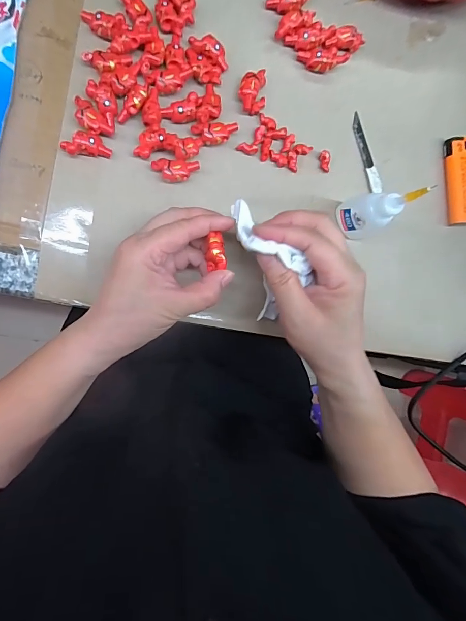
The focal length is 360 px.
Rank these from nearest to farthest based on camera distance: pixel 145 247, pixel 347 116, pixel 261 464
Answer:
pixel 145 247 < pixel 261 464 < pixel 347 116

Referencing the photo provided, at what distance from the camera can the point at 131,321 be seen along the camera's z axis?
24.2 centimetres

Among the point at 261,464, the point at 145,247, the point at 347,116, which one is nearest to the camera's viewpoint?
the point at 145,247

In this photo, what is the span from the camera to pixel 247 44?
0.311 m

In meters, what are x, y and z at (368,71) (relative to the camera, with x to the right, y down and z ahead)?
(0.122, -0.225, 0.342)

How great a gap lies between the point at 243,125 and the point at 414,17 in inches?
8.18

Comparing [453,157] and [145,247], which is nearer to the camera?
[145,247]

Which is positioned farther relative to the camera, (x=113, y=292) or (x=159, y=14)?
(x=159, y=14)

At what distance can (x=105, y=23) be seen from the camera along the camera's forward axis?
261 mm

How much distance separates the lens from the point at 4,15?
24.7 centimetres

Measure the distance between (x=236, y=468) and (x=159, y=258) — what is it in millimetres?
148

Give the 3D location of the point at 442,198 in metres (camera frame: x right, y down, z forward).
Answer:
(0.192, -0.107, 0.361)

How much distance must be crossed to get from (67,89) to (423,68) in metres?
0.335

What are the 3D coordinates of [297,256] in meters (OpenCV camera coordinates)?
(0.041, -0.038, 0.252)

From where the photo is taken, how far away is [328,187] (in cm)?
33.2

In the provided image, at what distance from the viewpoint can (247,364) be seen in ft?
1.226

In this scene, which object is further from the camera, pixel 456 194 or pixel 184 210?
pixel 456 194

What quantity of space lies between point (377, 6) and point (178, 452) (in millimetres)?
430

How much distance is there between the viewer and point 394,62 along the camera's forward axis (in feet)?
1.155

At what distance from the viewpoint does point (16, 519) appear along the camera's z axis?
0.204m

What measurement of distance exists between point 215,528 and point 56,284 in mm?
208

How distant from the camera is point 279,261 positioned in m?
0.248

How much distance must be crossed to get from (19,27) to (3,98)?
60 mm
